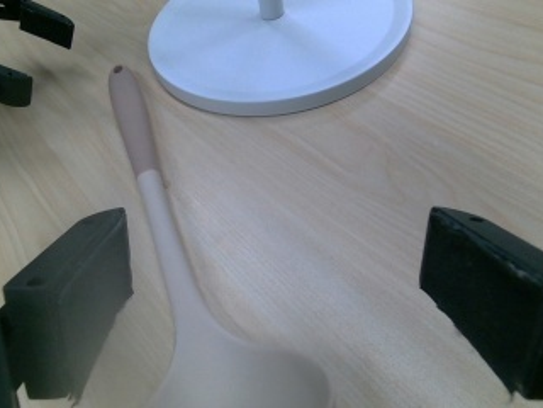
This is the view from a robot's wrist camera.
In the actual world, the spot at x=145, y=199 is how far from the spot at x=448, y=327, in centimetres?
Answer: About 17.0cm
which is nearer, the spot at x=145, y=199 or the spot at x=448, y=327
Answer: The spot at x=448, y=327
Find the distance between the spot at x=136, y=254 and the camera. [centimetres]
Answer: About 20.1cm
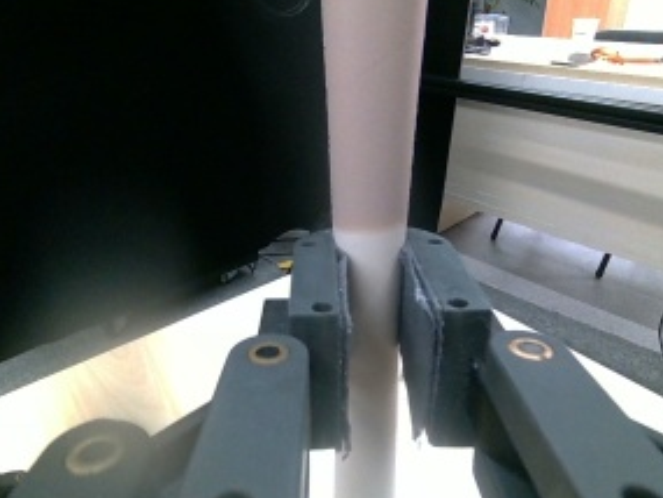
In the actual world, the spot at x=431, y=222 is how far from the spot at x=619, y=105, in centimetres?
Answer: About 66.1cm
which is nearer, the spot at x=84, y=131 or the spot at x=619, y=157
Answer: The spot at x=84, y=131
Find the distance between the spot at x=619, y=105 and the camera. [centimetres]
Answer: About 100.4cm
